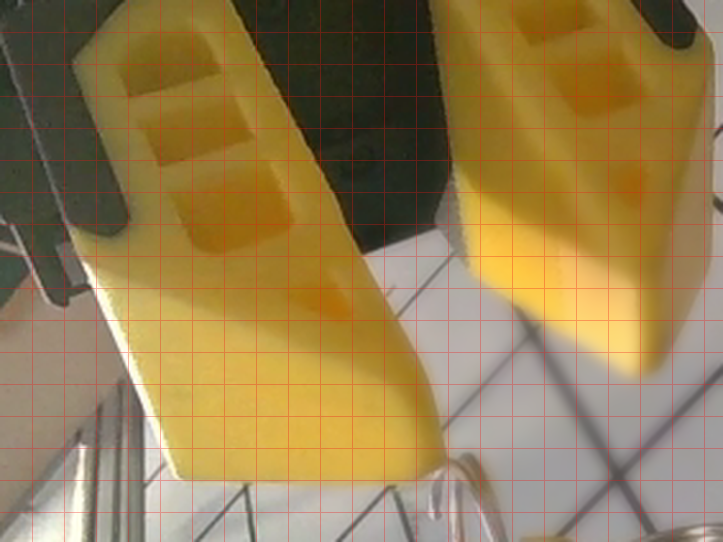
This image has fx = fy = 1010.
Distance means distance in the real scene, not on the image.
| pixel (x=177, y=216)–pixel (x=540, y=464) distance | 335 millimeters |
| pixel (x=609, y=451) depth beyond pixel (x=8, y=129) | 234 millimeters |
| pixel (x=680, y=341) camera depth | 385 millimeters |
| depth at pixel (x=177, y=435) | 112 millimeters |
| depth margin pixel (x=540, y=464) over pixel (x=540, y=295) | 284 millimeters |
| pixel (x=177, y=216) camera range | 105 millimeters |
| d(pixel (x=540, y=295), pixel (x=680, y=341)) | 275 millimeters |
